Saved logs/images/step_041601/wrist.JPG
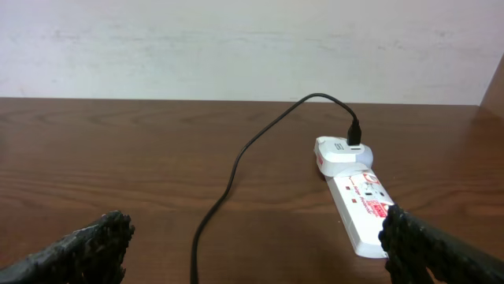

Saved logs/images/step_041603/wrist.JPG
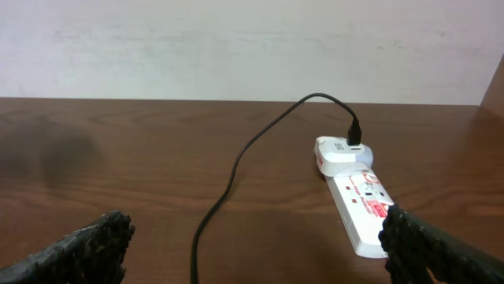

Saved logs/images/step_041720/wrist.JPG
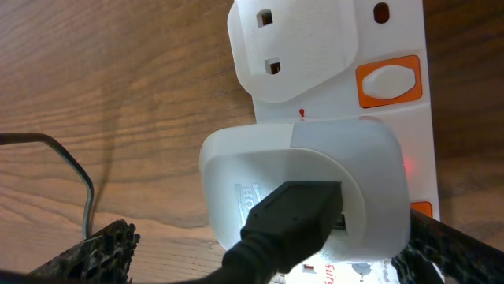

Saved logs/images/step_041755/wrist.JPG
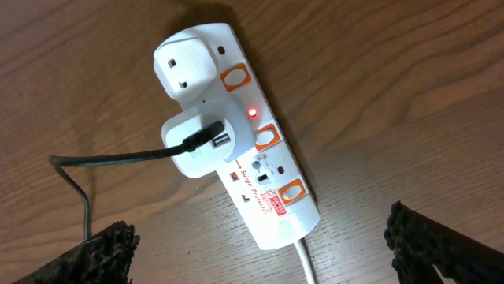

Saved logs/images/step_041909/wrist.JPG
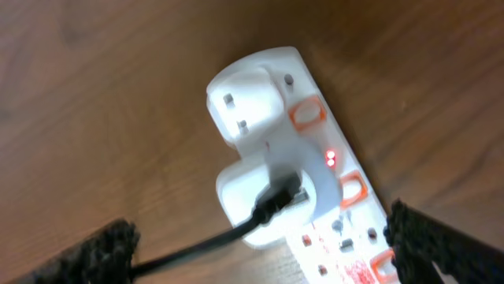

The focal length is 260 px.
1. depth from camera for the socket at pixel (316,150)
135 mm
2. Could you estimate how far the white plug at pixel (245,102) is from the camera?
161 mm
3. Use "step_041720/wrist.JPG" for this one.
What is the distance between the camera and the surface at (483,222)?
107 mm
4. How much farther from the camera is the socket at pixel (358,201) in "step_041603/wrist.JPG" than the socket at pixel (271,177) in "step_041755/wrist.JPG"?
71 mm
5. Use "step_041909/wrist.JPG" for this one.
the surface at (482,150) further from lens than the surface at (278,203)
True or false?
true
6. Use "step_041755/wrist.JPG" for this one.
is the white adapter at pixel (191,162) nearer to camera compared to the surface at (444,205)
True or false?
true
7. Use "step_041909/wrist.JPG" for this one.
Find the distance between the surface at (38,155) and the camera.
268 mm
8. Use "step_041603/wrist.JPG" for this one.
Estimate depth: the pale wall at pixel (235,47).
557 mm
